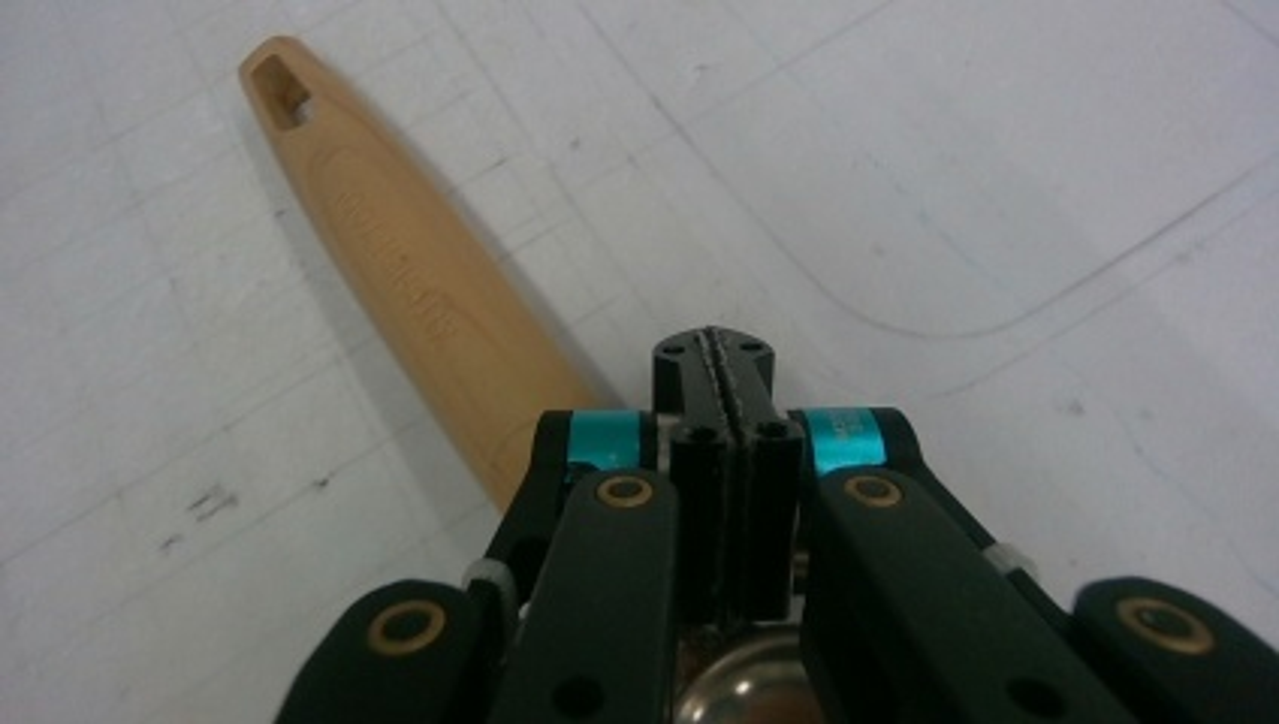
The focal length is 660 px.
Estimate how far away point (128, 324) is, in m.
0.13
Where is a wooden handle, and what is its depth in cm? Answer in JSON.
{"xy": [490, 369], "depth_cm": 10.0}
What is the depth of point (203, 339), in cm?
12.8
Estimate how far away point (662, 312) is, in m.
0.12
